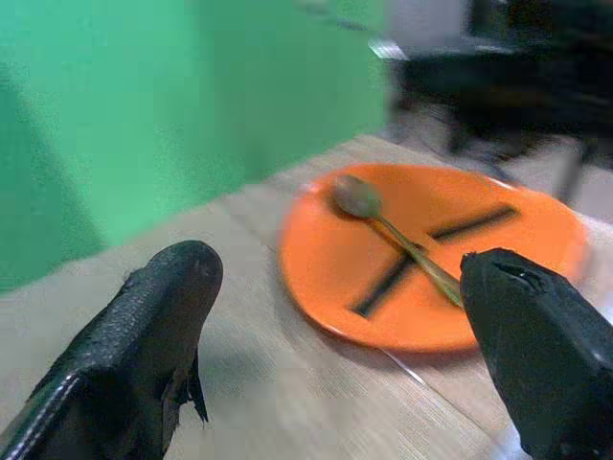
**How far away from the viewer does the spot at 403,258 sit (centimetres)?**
Around 30.9 centimetres.

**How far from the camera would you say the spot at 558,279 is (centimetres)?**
Around 7.6 centimetres.

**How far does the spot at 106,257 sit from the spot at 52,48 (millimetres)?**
Around 184 millimetres.

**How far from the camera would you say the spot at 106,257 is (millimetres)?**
Around 377 millimetres.

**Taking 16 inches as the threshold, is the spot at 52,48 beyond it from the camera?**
No.

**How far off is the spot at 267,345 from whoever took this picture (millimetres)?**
Around 268 millimetres.

